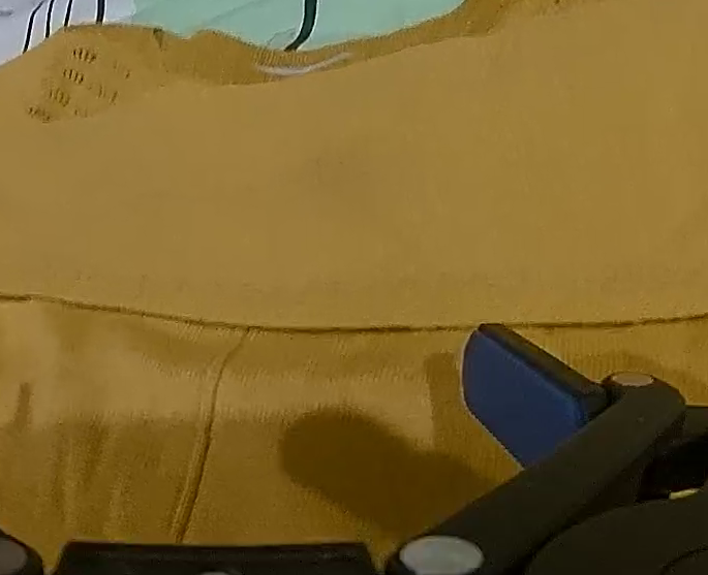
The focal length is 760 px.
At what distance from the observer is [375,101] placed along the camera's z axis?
0.812ft

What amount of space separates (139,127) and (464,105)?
0.122 metres

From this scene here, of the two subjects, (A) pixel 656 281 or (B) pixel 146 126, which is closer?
(A) pixel 656 281

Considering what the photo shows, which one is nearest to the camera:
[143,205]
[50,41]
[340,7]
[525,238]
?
[525,238]

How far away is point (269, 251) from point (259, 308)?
0.020 meters

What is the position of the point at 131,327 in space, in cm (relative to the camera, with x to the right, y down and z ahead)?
(-6.3, 1.3, 21.6)

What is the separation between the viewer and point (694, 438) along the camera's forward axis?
0.089 meters

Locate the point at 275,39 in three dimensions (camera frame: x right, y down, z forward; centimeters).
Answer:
(-3.1, -10.0, 30.2)

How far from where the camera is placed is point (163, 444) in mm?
190

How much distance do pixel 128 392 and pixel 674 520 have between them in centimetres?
16.4

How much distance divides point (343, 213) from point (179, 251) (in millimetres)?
51

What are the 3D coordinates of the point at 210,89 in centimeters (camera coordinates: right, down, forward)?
(-5.3, -7.4, 27.9)

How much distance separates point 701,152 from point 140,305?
16.2 centimetres

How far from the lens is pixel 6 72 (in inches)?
13.44

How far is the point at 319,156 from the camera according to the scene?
23.7cm

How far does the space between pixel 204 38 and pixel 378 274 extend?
0.518 ft

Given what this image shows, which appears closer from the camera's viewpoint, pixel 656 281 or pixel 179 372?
pixel 656 281

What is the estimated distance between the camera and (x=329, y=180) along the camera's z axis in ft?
0.752

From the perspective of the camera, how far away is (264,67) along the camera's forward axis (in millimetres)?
286

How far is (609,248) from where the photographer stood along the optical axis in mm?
183

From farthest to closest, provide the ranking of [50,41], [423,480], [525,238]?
[50,41] → [525,238] → [423,480]

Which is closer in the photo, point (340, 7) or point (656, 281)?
point (656, 281)

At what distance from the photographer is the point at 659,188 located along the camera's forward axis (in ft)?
0.618
